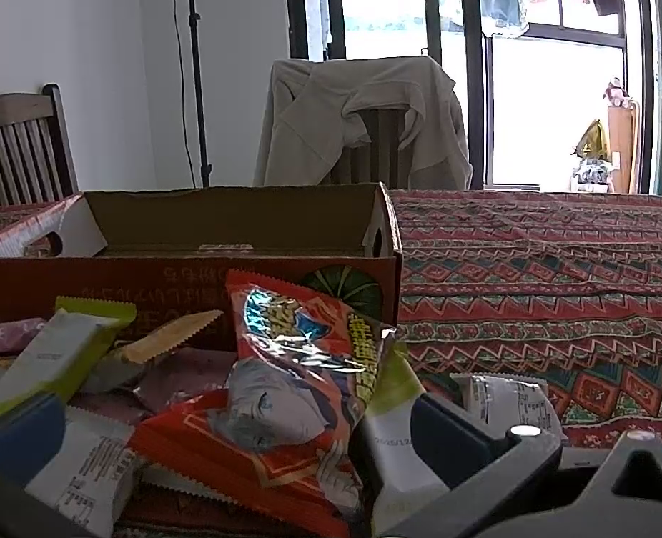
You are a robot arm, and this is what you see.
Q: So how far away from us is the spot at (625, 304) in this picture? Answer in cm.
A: 40.9 cm
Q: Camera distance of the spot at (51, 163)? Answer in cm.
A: 120.2 cm
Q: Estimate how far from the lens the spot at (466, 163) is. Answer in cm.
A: 127.0 cm
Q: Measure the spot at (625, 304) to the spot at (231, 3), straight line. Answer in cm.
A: 193.9 cm
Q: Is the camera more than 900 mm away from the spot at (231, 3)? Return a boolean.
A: true
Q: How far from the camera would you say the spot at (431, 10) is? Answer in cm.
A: 200.2 cm
